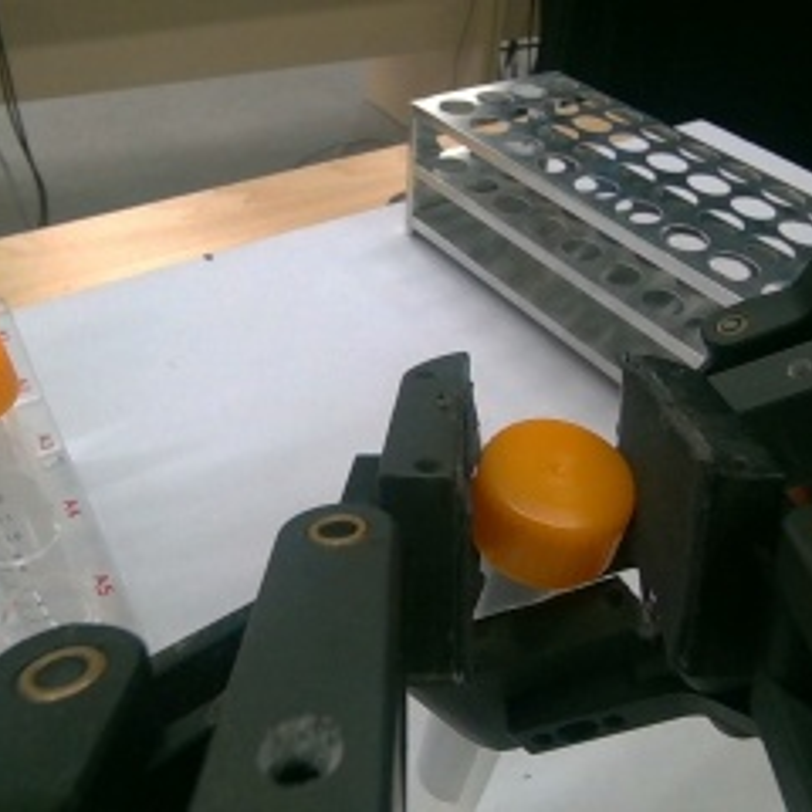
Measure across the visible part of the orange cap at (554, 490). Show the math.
True size ≈ 2.2 cm
Edge pixels: (554, 421), (554, 587)
Size in pixels = 587 − 421 = 166 px
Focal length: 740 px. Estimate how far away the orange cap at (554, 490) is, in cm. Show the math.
Distance from the camera = focal length × true size / size in pixels = 740 × 2.2 / 166 = 9.8 cm
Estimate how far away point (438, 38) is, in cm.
163.6
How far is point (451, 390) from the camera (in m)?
0.096
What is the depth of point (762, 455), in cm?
7.6
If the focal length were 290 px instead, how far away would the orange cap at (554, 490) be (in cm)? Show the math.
Distance from the camera = focal length × true size / size in pixels = 290 × 2.2 / 166 = 3.8 cm
